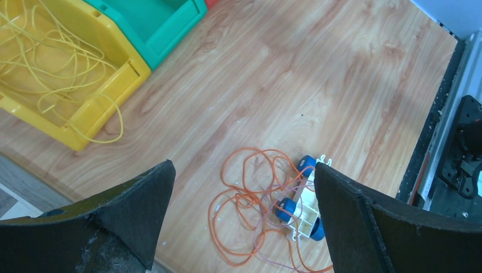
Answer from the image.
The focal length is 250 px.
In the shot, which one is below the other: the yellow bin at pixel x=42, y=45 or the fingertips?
the fingertips

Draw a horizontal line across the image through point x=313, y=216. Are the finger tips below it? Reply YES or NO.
NO

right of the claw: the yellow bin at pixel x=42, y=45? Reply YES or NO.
NO

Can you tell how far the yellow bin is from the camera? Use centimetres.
approximately 28.8 cm

